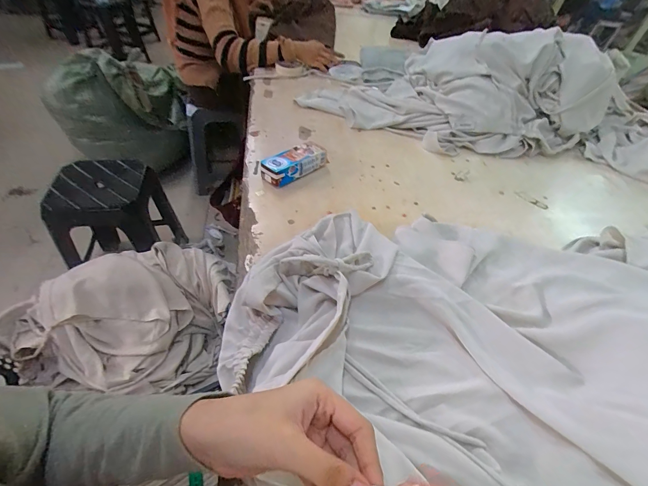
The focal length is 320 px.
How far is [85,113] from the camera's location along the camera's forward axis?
1.46 meters

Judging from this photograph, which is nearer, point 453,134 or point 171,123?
point 453,134

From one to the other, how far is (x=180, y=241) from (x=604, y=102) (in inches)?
60.41

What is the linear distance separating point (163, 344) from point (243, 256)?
528 mm

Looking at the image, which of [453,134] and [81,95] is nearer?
[453,134]

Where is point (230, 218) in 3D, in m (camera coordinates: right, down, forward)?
(-0.195, -0.051, 0.656)

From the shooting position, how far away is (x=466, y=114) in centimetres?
73.4

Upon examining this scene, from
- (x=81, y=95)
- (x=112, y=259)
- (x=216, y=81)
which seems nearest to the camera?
(x=112, y=259)

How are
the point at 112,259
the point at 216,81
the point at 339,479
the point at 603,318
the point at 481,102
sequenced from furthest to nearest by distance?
the point at 216,81 → the point at 112,259 → the point at 481,102 → the point at 603,318 → the point at 339,479

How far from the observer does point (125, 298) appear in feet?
2.83

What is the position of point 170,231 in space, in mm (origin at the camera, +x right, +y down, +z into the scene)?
(-679, -52, 1404)

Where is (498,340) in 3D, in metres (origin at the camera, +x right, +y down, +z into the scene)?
(0.231, 0.129, 0.421)

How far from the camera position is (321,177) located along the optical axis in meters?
0.66

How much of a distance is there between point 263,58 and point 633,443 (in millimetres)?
1082

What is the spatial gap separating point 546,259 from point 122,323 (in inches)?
38.14

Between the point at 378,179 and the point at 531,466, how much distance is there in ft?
1.68

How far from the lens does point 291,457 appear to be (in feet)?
0.61

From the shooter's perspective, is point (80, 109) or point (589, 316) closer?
point (589, 316)

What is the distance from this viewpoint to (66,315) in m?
0.81

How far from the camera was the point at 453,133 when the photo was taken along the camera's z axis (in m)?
0.77

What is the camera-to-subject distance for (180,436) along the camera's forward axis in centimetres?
21.5

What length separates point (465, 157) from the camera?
0.75 meters

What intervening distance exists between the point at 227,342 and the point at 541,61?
36.09 inches
